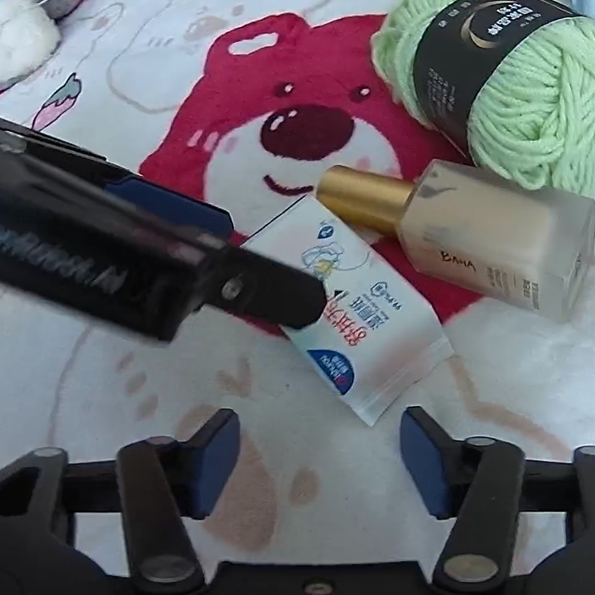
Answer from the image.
The real width of the bottle seen at (467, 227) is roughly 4.2 cm.
